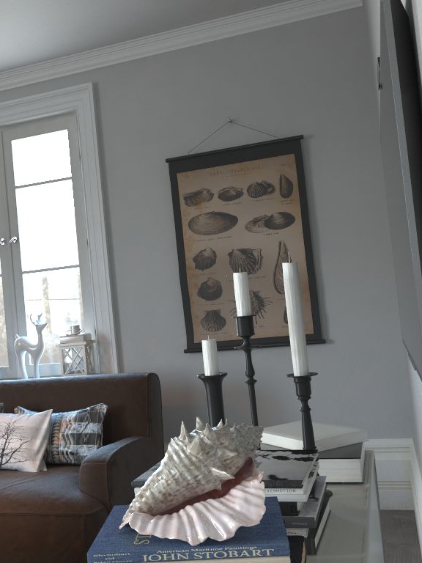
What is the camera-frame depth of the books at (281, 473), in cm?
106.9
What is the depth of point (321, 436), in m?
1.42
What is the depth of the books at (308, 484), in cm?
105.9
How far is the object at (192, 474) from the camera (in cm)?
85.1
